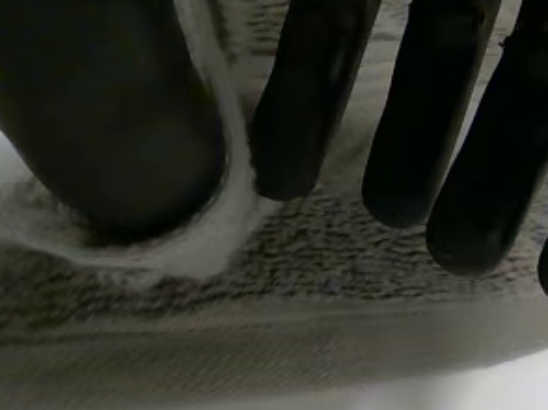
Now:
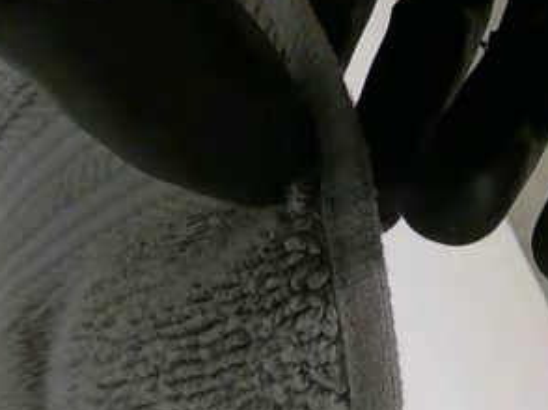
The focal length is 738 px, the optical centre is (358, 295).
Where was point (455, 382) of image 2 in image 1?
out of view
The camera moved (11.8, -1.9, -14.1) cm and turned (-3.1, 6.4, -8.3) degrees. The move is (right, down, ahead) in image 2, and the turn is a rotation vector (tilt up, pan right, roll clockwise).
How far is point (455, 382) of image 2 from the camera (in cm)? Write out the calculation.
In image 1: out of view, so can't triangulate
Depth ≈ 58.2 cm
